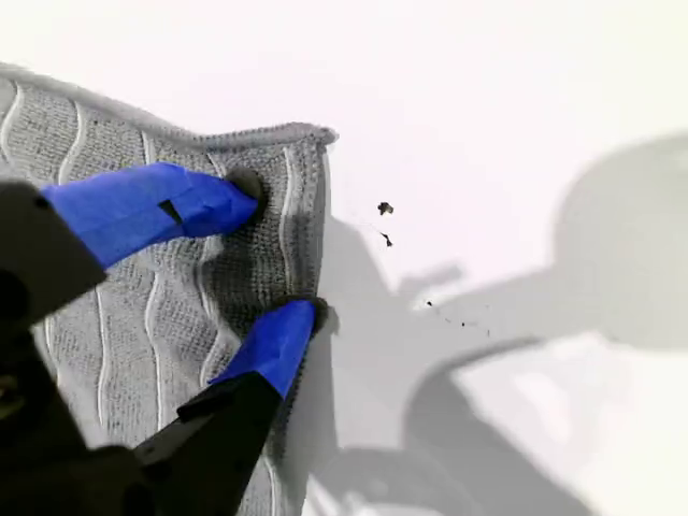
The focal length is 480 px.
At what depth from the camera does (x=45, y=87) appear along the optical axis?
15.6cm

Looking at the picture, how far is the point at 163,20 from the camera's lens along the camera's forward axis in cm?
13.4

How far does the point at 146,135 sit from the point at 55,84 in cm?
4.4

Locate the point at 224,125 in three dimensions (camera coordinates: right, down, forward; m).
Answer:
(-0.034, -0.037, 0.135)

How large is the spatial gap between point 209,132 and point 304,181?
0.110 ft

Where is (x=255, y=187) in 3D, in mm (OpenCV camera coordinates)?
(-24, -18, 127)

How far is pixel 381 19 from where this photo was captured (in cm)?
11.1

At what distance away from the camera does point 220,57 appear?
132 mm

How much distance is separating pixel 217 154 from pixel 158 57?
0.035 meters

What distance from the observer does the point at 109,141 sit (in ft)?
0.470

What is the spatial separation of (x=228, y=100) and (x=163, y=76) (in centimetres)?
2.3

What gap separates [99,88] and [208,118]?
1.62 inches

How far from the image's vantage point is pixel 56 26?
15.0 cm

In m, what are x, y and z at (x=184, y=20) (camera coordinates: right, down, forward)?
(-0.044, -0.064, 0.132)

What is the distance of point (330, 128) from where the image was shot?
124 millimetres

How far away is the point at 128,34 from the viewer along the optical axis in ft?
0.462

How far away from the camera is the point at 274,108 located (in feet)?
0.423

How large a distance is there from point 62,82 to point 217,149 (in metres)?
0.064
